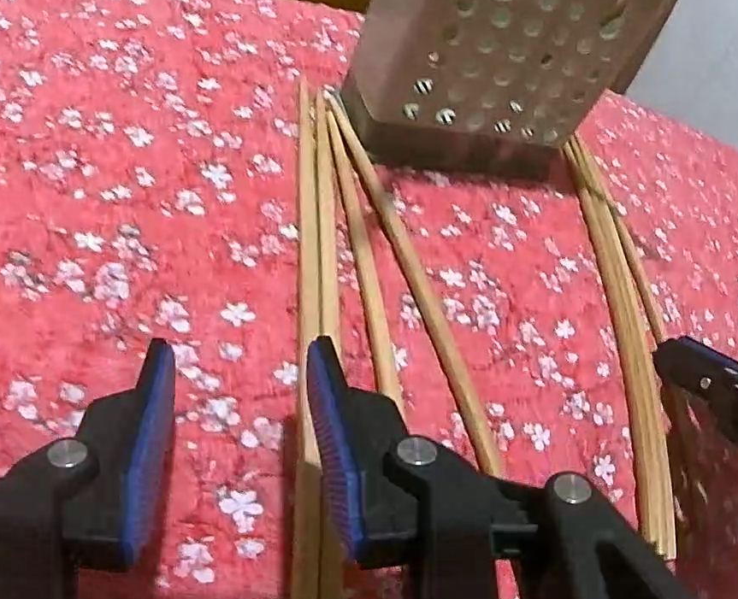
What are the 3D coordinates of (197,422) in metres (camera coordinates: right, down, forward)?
(-0.049, 0.037, 0.147)

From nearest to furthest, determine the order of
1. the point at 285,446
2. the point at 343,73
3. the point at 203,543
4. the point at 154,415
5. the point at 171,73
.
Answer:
the point at 154,415
the point at 203,543
the point at 285,446
the point at 171,73
the point at 343,73

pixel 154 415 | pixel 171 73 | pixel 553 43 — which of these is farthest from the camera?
pixel 171 73

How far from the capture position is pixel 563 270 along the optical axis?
249 millimetres

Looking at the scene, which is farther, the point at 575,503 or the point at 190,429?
the point at 190,429

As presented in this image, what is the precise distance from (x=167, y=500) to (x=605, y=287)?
0.23 metres

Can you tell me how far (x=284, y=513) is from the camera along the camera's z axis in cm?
14.3

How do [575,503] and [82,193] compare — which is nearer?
[575,503]

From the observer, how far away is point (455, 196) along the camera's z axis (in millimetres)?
250

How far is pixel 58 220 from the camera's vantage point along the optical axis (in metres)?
0.16

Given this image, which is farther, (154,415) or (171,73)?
(171,73)

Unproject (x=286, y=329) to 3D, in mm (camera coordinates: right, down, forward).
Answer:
(-28, 10, 177)

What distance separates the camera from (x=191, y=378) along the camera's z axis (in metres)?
0.15

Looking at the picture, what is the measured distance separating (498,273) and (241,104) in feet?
0.47

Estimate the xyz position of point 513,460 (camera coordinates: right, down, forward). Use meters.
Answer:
(0.054, 0.059, 0.181)

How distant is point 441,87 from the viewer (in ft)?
0.71

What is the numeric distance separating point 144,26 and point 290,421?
0.751 ft

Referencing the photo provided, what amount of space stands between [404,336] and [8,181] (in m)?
0.16

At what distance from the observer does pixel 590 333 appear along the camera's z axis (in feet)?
0.76

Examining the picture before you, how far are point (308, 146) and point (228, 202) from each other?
5.2 centimetres

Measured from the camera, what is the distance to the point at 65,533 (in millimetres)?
61

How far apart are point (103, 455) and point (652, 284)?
11.52 inches

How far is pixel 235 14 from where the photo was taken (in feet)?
0.92
